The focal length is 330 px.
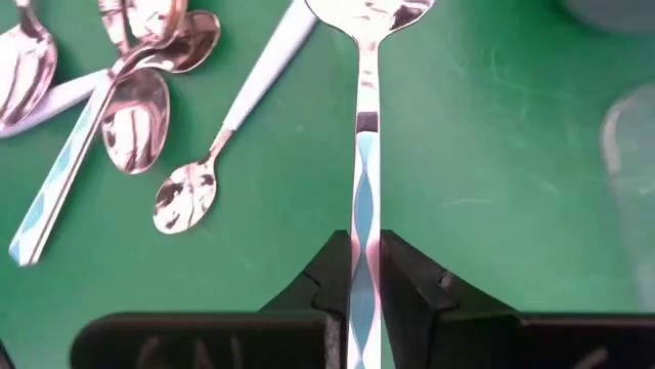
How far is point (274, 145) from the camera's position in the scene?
19.1 cm

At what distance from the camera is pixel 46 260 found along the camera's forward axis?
8.16 inches

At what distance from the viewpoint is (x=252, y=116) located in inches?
7.46

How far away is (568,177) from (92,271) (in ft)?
0.95

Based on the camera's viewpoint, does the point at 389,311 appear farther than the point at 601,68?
No

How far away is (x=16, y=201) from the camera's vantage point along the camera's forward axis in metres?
0.20

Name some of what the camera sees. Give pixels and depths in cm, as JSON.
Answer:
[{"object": "teal-and-white patterned handle", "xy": [365, 154], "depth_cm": 10.3}]

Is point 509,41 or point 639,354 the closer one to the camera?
point 639,354

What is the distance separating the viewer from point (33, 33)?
0.18 metres

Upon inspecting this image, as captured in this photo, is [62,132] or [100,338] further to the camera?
[62,132]

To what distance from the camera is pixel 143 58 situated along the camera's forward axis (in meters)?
0.18

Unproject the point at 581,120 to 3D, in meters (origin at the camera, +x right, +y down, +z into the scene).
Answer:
(0.138, -0.036, 0.179)

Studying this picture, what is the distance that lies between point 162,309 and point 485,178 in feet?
0.69

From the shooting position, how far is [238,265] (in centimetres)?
20.2

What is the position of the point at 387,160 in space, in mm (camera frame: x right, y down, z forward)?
(33, -15, 189)

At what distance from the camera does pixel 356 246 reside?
101 millimetres

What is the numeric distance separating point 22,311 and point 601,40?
37.9 cm

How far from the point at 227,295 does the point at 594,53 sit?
0.812 ft
